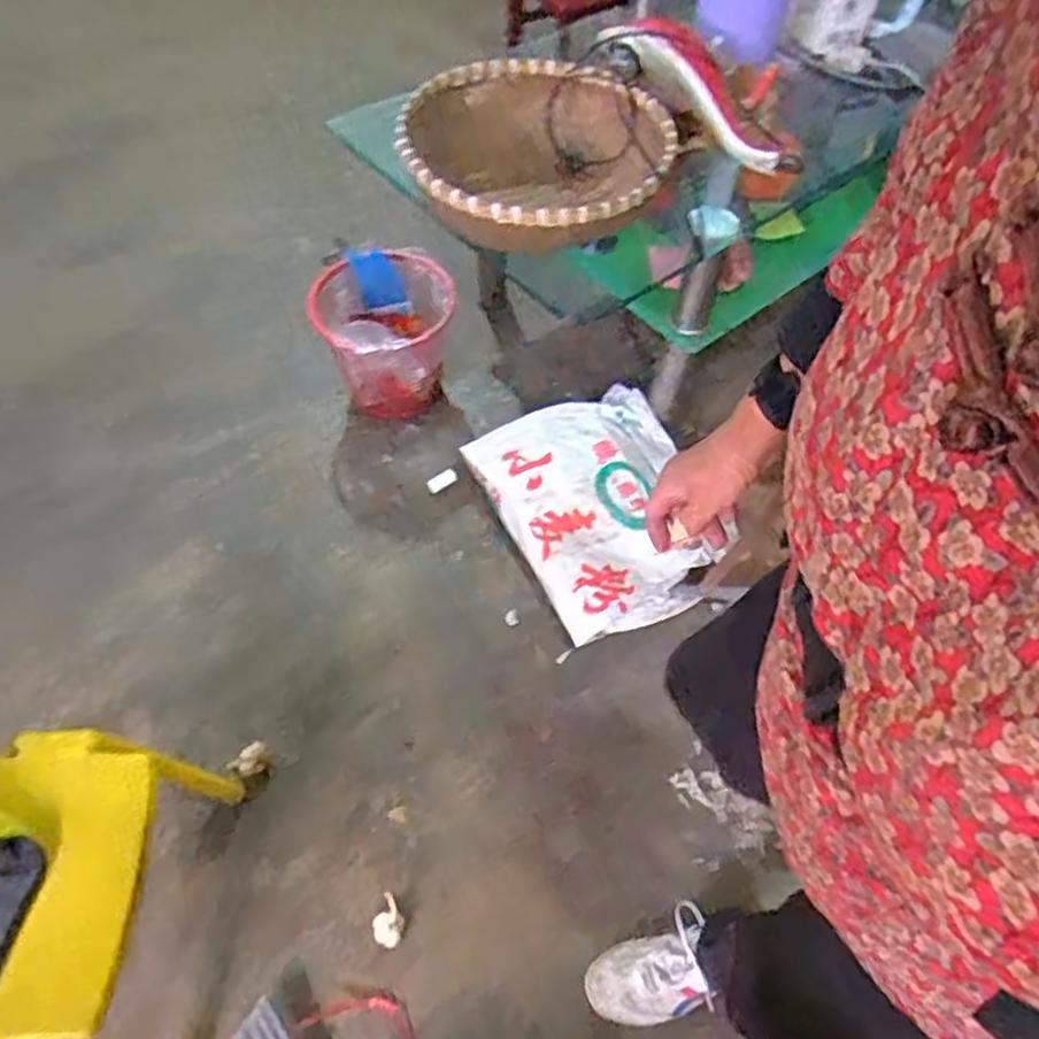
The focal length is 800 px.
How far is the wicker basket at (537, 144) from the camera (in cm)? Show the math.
Edges: (395, 144), (679, 144)
Actual size ≈ 38.6 cm
Size in pixels = 679 - 395 = 284 px
Depth = focal length * actual size / size in pixels = 800 * 38.6 / 284 = 108.7 cm
